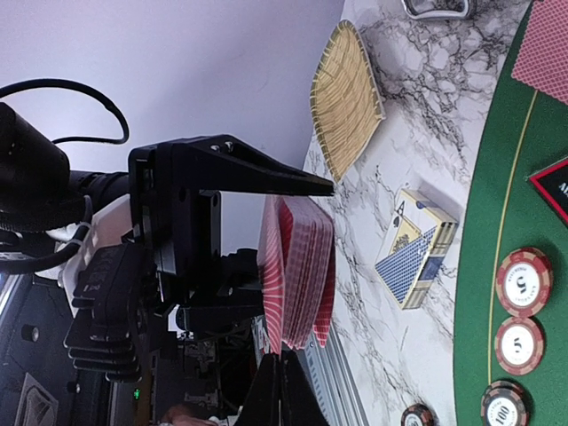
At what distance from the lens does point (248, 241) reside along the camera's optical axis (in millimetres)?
778

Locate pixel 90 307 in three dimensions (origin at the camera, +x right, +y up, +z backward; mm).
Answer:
(-57, -30, -79)

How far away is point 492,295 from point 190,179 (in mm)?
207

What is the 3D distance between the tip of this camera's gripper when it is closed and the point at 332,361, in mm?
367

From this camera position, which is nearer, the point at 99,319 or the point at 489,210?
the point at 99,319

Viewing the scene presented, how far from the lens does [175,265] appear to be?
0.497 feet

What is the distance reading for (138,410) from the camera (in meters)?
3.56

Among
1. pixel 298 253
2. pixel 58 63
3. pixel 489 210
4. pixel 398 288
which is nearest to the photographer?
pixel 298 253

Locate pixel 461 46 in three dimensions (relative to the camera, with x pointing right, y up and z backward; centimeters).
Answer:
(16.0, 14.1, -20.3)

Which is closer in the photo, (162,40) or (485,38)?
(485,38)

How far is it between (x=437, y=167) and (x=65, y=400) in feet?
14.05

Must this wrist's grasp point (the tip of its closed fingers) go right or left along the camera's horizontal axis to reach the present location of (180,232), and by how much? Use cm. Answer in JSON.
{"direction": "left", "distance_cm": 5.1}

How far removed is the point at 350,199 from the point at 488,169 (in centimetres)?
23.2

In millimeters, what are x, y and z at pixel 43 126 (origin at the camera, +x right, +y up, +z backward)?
(-485, 175, -490)

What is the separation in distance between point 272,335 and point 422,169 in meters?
0.21

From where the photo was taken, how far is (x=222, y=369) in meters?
3.01

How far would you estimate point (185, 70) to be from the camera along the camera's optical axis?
0.50 meters

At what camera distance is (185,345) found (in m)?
3.11

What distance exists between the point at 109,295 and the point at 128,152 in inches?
22.57

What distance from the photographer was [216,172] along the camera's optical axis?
0.457 feet

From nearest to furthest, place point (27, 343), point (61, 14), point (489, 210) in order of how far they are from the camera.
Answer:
point (489, 210), point (61, 14), point (27, 343)

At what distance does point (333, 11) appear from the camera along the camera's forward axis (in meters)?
0.47

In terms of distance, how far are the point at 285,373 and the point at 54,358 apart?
3985mm

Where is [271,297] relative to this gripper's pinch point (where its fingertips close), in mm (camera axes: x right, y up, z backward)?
(-4, 10, -51)

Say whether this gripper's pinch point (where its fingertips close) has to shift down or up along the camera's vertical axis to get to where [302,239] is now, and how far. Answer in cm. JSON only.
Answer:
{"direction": "up", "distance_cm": 4.1}

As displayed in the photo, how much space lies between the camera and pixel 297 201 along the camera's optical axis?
137 millimetres
